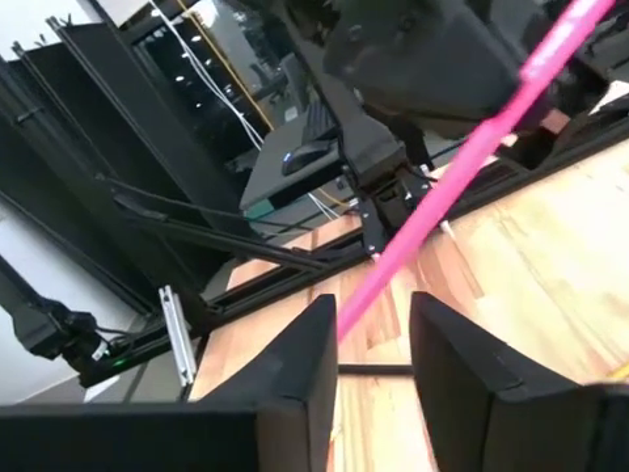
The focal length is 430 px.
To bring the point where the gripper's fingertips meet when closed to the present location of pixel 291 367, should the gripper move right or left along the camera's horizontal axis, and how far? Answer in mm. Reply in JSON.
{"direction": "left", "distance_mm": 18}

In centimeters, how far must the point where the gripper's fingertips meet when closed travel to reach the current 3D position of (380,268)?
3.4

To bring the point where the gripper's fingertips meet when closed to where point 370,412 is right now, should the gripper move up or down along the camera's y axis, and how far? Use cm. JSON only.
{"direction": "down", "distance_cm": 15.3}

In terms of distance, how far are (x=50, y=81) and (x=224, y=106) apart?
4.186 ft

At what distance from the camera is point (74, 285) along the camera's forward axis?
3.193 meters

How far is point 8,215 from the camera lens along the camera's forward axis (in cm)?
294.4

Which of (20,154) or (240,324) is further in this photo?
(20,154)

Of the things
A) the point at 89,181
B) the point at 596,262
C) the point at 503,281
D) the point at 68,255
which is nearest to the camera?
the point at 596,262

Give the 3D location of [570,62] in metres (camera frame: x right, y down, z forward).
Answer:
(0.120, -0.081, 0.193)

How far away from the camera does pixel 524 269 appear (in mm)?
454

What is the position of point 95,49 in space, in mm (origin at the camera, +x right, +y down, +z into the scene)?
(-1379, -1176, 2700)

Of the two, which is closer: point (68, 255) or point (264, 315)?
point (264, 315)

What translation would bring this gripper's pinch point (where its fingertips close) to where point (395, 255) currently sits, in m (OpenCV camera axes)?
(0.012, -0.013, 0.027)

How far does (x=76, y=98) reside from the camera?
104.51 inches

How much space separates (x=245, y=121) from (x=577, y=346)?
3400mm

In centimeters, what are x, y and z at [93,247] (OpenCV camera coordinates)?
(-161.7, 8.2, 315.6)

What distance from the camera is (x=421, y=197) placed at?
2.015 ft

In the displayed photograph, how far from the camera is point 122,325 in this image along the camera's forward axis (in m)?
3.446

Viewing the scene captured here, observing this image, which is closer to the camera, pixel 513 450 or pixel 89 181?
pixel 513 450

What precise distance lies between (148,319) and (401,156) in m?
3.288

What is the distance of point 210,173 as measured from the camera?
342.8cm

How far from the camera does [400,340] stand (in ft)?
1.531

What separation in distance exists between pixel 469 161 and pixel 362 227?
1.869 ft

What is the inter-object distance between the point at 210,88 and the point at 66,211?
143.2 centimetres

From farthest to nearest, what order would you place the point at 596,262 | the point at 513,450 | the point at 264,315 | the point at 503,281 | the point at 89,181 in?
1. the point at 264,315
2. the point at 89,181
3. the point at 503,281
4. the point at 596,262
5. the point at 513,450

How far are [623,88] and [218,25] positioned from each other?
3.260 metres

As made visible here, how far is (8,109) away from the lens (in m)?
0.547
